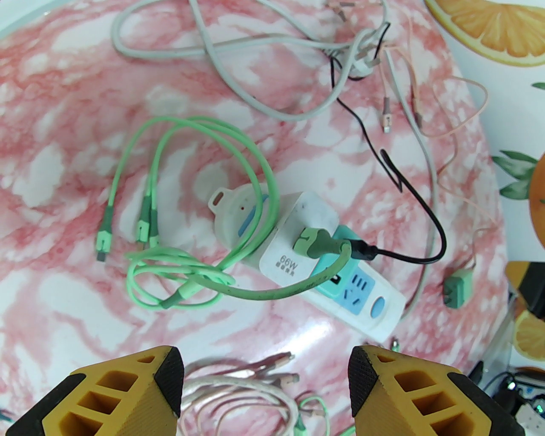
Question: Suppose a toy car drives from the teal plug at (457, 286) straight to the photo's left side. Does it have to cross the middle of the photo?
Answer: Yes

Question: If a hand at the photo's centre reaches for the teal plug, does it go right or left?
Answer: Right

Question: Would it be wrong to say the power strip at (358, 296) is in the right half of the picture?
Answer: No

